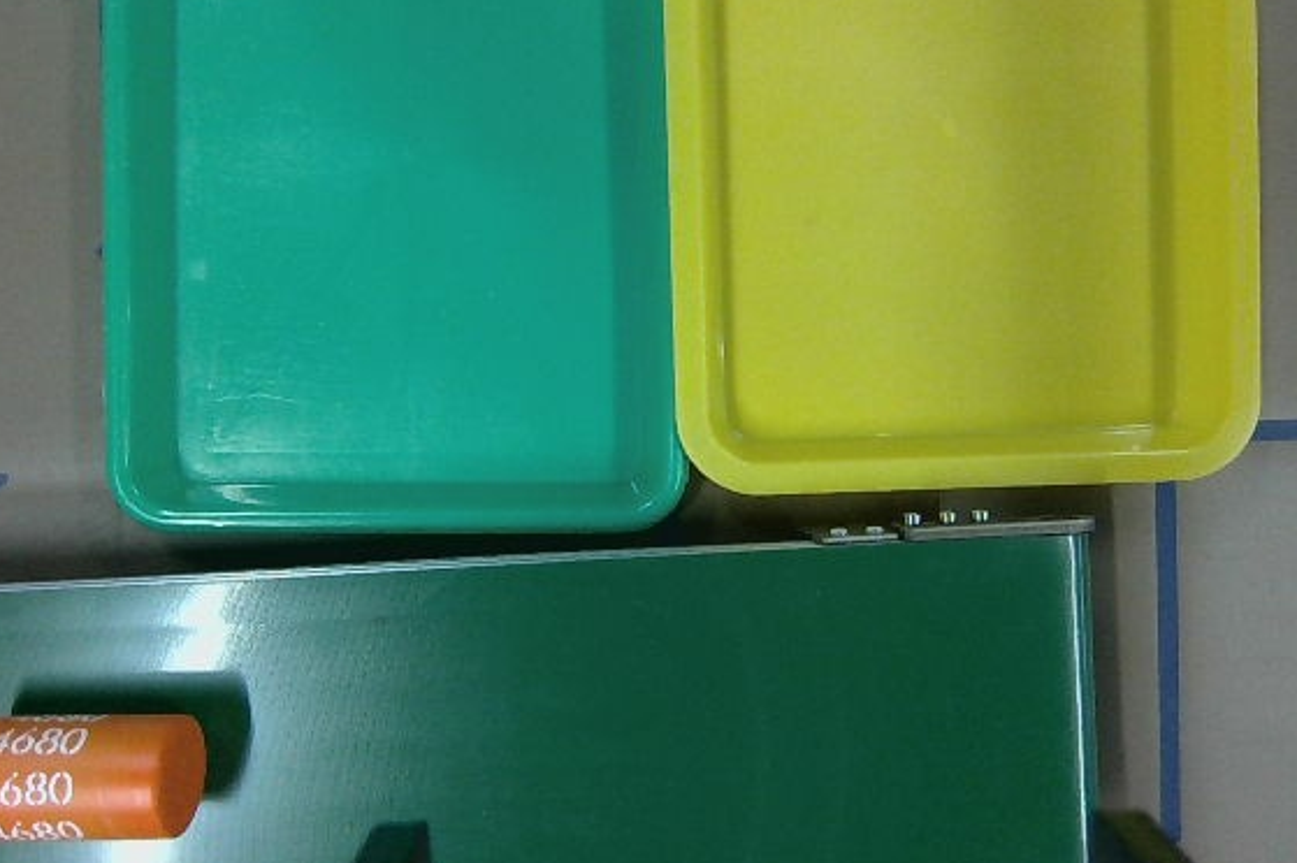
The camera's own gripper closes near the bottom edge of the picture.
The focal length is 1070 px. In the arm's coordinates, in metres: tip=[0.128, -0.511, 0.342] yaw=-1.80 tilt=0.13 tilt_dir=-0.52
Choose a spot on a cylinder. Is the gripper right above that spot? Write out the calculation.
Cylinder: pixel (22, 778)
Where the gripper would land: (681, 615)
Error right in the image ≈ -0.249 m
Error up in the image ≈ -0.053 m
Image right, in the arm's axes = (cos(yaw), sin(yaw)) = (cos(-1.80), sin(-1.80)) = (-0.227, -0.974)
Image up, in the arm's axes = (-sin(yaw), cos(yaw)) = (0.974, -0.227)
Move = error right * image right + error up * image up = -0.249 * (-0.227, -0.974) + (-0.053) * (0.974, -0.227) = (0.005, 0.255) m
Goal = tip + move = (0.128, -0.511) + (0.005, 0.255) = (0.133, -0.256) m
Distance to move = sqrt(0.005^2 + 0.255^2) = 0.255 m
Lined up (within 0.02 m)? 0.255 >= 0.02, so no
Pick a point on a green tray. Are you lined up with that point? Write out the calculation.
Green tray: pixel (386, 168)
Where the gripper would land: (681, 615)
Error right in the image ≈ -0.131 m
Error up in the image ≈ 0.200 m
Image right, in the arm's axes = (cos(yaw), sin(yaw)) = (cos(-1.80), sin(-1.80)) = (-0.227, -0.974)
Image up, in the arm's axes = (-sin(yaw), cos(yaw)) = (0.974, -0.227)
Move = error right * image right + error up * image up = -0.131 * (-0.227, -0.974) + 0.200 * (0.974, -0.227) = (0.225, 0.082) m
Goal = tip + move = (0.128, -0.511) + (0.225, 0.082) = (0.353, -0.429) m
Distance to move = sqrt(0.225^2 + 0.082^2) = 0.239 m
Lined up (within 0.02 m)? 0.239 >= 0.02, so no
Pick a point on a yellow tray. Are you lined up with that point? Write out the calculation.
Yellow tray: pixel (964, 114)
Where the gripper would land: (681, 615)
Error right in the image ≈ 0.138 m
Error up in the image ≈ 0.225 m
Image right, in the arm's axes = (cos(yaw), sin(yaw)) = (cos(-1.80), sin(-1.80)) = (-0.227, -0.974)
Image up, in the arm's axes = (-sin(yaw), cos(yaw)) = (0.974, -0.227)
Move = error right * image right + error up * image up = 0.138 * (-0.227, -0.974) + 0.225 * (0.974, -0.227) = (0.188, -0.185) m
Goal = tip + move = (0.128, -0.511) + (0.188, -0.185) = (0.316, -0.696) m
Distance to move = sqrt(0.188^2 + (-0.185)^2) = 0.264 m
Lined up (within 0.02 m)? 0.264 >= 0.02, so no
